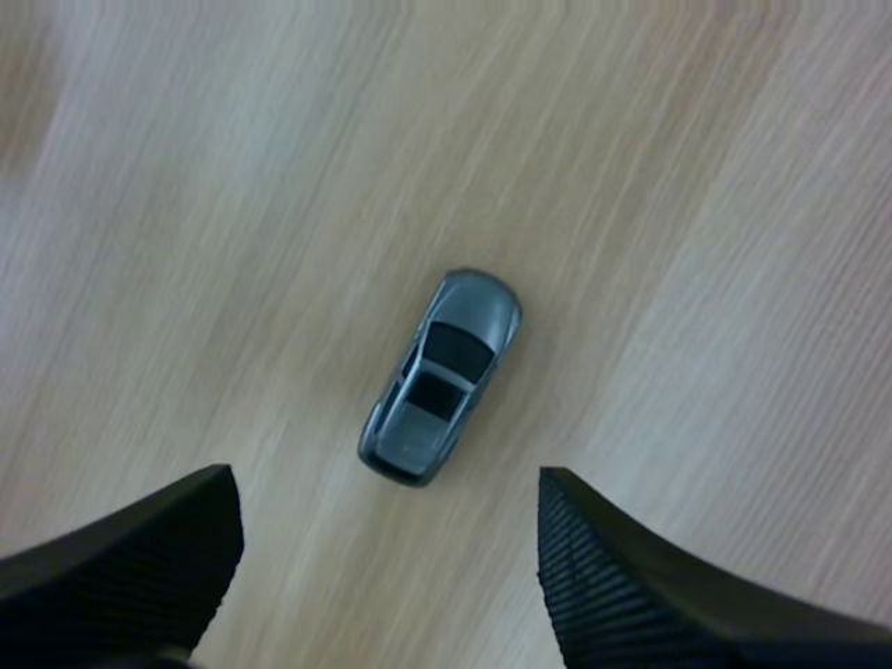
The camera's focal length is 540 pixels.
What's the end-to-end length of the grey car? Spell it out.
Seven centimetres
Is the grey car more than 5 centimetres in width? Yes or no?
No
